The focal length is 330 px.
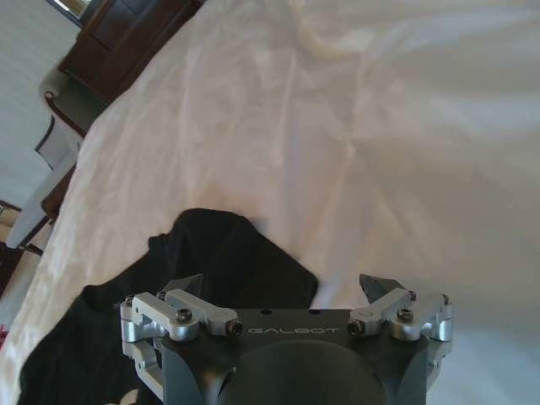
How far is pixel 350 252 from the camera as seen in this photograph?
0.807ft

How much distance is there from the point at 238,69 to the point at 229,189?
26.7 cm

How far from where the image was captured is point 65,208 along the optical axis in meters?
1.047

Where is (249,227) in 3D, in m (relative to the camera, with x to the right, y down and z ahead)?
(-0.018, 0.025, 0.362)

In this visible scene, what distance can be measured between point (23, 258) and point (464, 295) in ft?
17.118

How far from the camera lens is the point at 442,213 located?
0.722 feet

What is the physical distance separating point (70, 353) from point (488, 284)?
0.531 m

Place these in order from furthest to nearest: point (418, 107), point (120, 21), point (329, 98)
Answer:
1. point (120, 21)
2. point (329, 98)
3. point (418, 107)

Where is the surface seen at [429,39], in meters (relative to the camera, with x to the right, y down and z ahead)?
(0.155, -0.157, 0.311)

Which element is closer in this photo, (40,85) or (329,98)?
(329,98)

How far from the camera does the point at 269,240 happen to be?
0.334 meters

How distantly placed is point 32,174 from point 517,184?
14.752 ft

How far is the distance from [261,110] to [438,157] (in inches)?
10.67

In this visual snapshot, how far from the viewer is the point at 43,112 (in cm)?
327.2

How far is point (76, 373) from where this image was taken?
1.465 feet

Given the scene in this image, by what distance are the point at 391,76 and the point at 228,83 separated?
33.1 centimetres

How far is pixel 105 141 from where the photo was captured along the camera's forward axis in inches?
41.95

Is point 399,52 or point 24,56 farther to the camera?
point 24,56

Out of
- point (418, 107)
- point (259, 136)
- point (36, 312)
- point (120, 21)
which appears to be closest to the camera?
point (418, 107)

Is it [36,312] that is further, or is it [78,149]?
[78,149]

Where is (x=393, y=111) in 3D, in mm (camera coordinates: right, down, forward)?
(117, -85, 302)

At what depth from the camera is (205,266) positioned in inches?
14.34

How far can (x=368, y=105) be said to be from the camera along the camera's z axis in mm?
330
